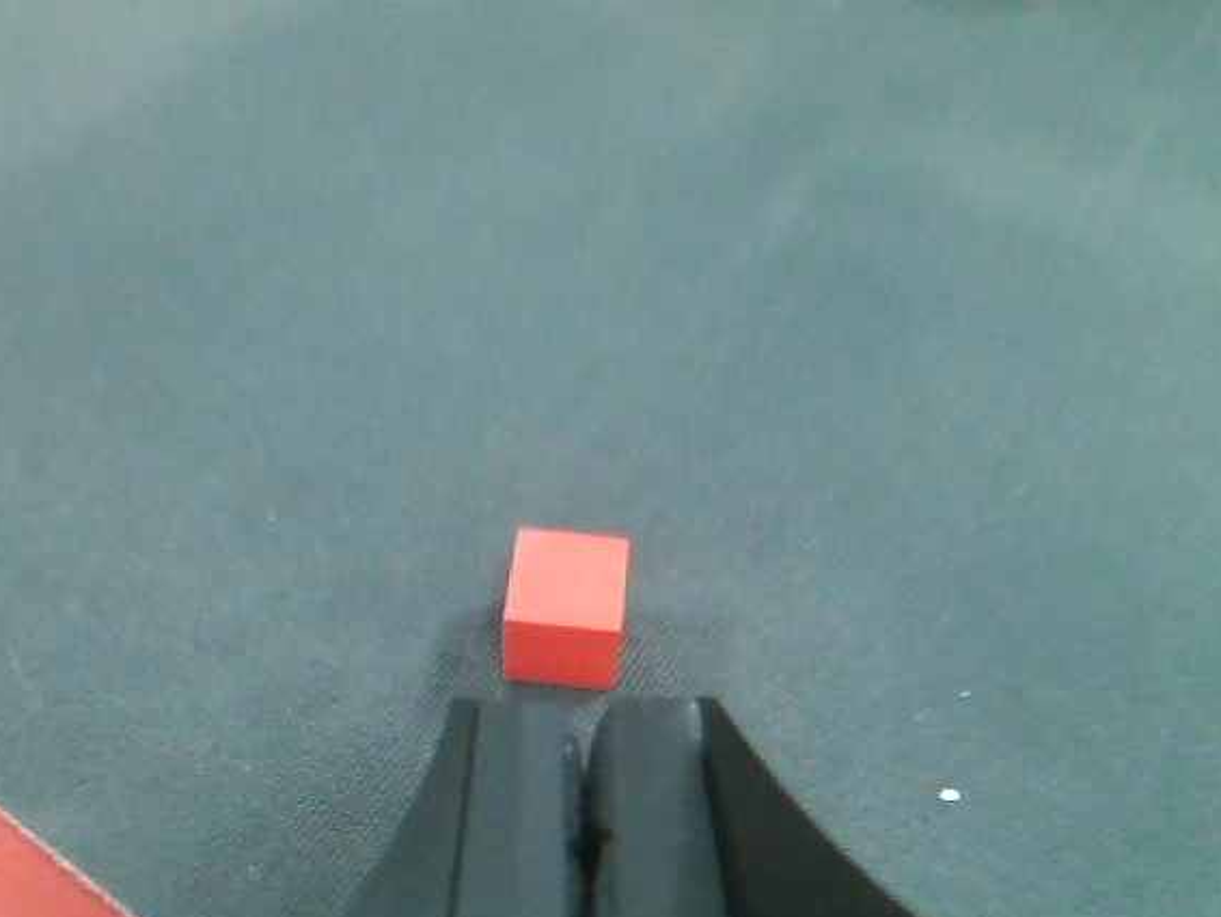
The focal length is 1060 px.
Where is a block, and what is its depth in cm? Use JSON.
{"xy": [566, 607], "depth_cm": 30.3}
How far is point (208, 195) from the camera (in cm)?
48.0
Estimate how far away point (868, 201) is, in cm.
49.7
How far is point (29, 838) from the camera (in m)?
0.293
